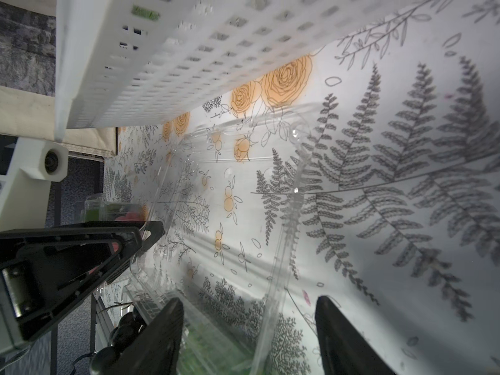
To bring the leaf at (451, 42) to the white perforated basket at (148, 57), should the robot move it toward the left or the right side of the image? left
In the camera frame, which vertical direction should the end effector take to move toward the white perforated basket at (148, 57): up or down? up
